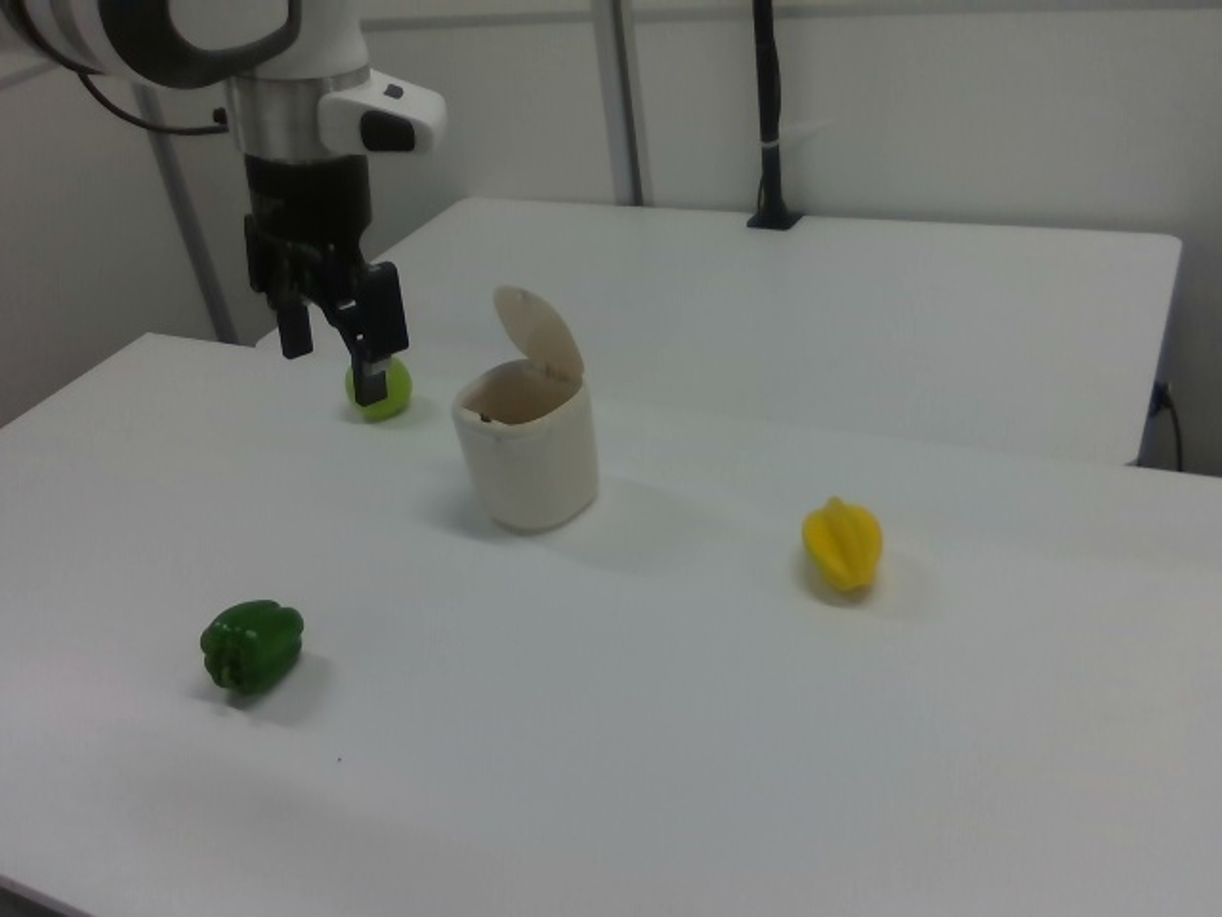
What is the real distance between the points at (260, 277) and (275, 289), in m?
0.029
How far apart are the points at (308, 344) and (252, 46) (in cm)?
27.0
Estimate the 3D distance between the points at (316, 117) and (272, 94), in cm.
2.7
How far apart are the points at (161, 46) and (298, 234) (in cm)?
15.8
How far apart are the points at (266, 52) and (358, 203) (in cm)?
12.0
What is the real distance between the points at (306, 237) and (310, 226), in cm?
0.8
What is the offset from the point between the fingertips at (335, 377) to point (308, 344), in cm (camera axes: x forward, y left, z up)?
2.6, 2.6, 2.6
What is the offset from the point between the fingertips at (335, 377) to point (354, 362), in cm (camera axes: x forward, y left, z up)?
-5.2, -2.5, 0.6
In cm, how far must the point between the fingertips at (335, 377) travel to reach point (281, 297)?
6.6
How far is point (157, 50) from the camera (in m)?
0.583
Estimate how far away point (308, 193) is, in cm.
70.8
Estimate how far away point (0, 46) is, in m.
0.638
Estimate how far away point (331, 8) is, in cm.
66.0
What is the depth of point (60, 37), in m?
0.604
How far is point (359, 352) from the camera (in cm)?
75.4
